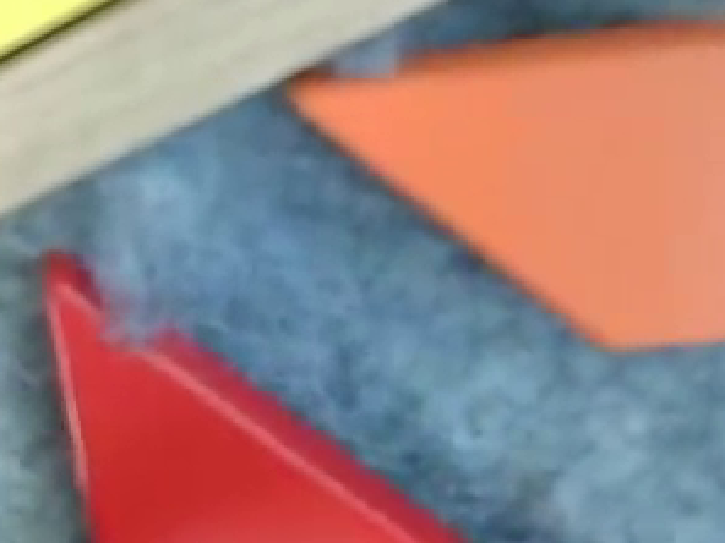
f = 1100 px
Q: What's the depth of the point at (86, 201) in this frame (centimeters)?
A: ~9.6 centimetres
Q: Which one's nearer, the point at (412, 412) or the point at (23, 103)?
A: the point at (23, 103)
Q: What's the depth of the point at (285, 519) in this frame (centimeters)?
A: ~9.8 centimetres
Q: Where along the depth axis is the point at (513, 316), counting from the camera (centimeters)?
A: ~10.5 centimetres
